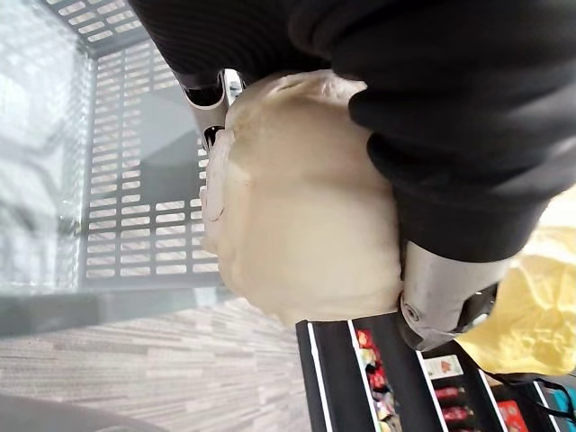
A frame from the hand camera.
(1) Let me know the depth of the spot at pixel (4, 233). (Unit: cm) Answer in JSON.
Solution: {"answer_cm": 18.8}
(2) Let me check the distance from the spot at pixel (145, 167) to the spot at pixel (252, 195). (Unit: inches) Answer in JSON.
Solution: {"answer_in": 10.1}
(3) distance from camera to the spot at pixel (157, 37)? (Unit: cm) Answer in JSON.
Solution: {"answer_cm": 7.8}
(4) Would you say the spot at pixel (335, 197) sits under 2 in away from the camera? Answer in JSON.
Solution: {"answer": false}
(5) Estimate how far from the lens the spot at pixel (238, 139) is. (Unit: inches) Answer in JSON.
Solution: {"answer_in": 3.4}
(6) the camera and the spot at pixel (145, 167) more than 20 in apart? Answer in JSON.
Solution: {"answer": false}
